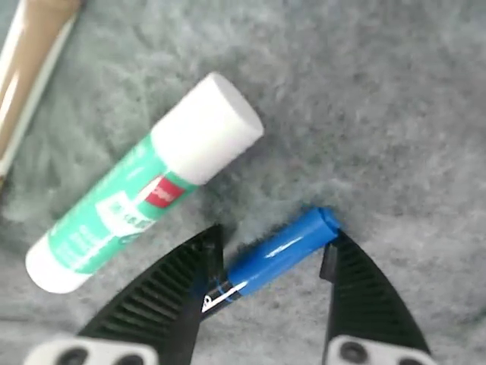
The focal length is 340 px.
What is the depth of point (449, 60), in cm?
9.1
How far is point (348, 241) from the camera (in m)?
0.112
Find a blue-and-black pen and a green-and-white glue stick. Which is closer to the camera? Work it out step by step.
Blue-and-black pen: pixel (277, 255), depth ≈ 11.4 cm
Green-and-white glue stick: pixel (145, 206), depth ≈ 9.2 cm
Comparison: 9.2 < 11.4
Answer: green-and-white glue stick
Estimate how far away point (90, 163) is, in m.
0.105
